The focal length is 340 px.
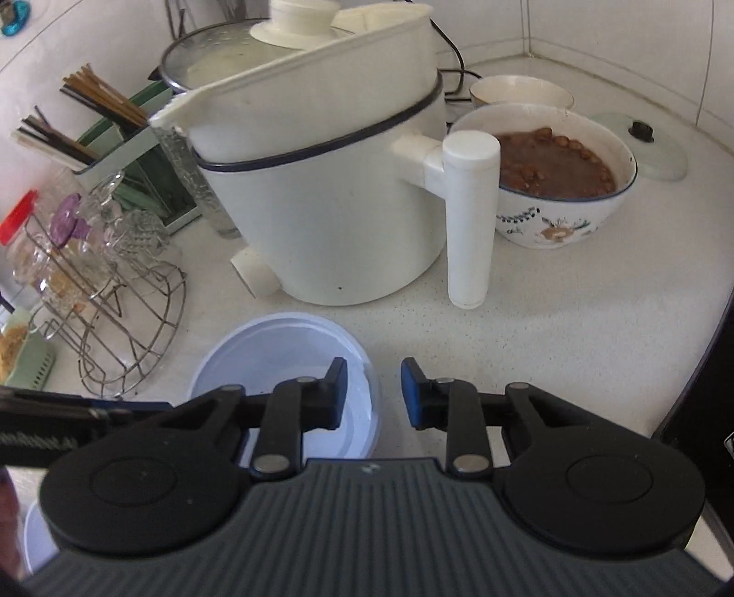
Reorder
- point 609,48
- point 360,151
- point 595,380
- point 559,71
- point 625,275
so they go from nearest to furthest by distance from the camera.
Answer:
point 360,151
point 595,380
point 625,275
point 609,48
point 559,71

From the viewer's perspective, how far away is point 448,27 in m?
0.465

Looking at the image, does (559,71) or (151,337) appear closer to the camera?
(151,337)

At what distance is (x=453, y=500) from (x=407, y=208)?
0.165 m

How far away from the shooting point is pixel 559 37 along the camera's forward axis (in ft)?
1.567

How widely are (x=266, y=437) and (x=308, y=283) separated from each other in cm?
16.7

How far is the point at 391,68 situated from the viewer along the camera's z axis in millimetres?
132

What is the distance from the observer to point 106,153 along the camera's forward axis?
0.857 ft

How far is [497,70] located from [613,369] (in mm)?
566

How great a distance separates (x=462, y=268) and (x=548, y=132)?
0.183m

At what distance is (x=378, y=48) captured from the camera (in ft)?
0.400

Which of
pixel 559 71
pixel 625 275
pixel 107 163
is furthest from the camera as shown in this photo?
pixel 559 71

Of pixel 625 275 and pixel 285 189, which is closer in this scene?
pixel 285 189

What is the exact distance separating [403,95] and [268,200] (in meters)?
0.086

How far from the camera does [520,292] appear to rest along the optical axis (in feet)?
0.737

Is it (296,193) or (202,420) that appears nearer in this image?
(202,420)

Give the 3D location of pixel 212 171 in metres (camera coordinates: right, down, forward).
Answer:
(-0.086, -0.059, 0.162)

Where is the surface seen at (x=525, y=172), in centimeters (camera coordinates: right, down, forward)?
(11.7, -8.2, 23.2)

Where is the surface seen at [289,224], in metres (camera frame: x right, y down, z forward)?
(-0.045, -0.031, 0.181)

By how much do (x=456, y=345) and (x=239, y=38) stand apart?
0.758 ft

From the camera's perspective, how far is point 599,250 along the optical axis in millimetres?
230

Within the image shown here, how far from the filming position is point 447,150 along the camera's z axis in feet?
0.427

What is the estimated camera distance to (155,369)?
24.5cm
